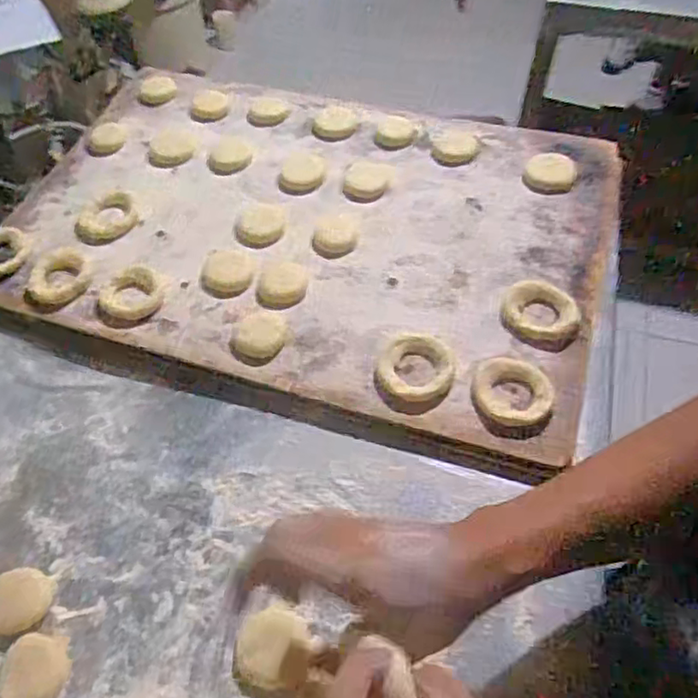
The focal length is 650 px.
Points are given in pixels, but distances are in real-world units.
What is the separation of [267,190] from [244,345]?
0.216 metres

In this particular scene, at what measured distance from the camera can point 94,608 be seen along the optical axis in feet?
1.584

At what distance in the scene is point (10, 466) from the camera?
0.555 metres

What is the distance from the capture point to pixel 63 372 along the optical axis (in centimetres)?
60.4

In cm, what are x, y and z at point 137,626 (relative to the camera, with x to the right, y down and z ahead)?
(-15.6, 20.4, 47.7)

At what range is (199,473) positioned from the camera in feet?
1.797

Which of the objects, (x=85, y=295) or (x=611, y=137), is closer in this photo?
(x=85, y=295)

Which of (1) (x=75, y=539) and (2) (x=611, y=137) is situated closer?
(1) (x=75, y=539)

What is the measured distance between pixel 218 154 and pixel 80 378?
324 mm

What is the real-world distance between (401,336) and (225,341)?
16.4 centimetres

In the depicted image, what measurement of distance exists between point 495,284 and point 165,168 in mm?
400

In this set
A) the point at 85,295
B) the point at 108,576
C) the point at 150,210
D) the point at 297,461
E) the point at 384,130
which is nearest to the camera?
the point at 108,576

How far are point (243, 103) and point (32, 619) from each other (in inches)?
24.37

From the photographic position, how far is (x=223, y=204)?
0.716 meters

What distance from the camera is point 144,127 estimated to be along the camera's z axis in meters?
0.789

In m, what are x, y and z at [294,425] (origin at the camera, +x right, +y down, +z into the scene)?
(-0.047, 0.066, 0.566)

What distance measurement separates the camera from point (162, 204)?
715 mm

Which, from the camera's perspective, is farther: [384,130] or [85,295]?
[384,130]

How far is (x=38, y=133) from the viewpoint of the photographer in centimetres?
73.6

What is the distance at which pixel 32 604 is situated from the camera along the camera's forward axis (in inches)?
19.01

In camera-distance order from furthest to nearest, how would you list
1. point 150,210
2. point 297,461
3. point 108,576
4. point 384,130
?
point 384,130
point 150,210
point 297,461
point 108,576

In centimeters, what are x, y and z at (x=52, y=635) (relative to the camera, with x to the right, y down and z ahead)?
(-21.7, 20.9, 47.1)

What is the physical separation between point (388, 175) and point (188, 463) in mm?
390
